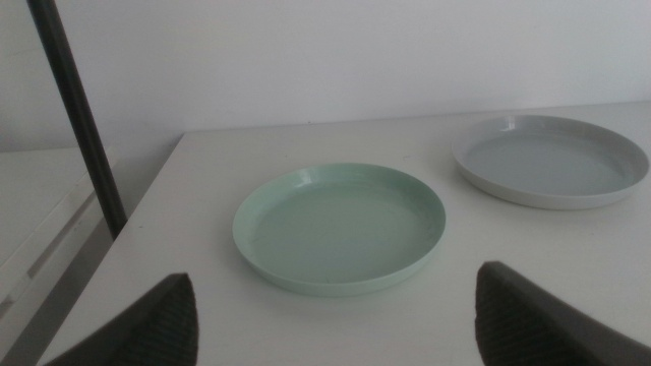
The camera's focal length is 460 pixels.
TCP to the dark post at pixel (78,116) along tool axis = 323 mm
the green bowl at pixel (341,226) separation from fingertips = 317 mm
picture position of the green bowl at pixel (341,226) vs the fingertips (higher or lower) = higher
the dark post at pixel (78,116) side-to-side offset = 232 mm to the left
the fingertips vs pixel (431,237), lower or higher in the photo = lower
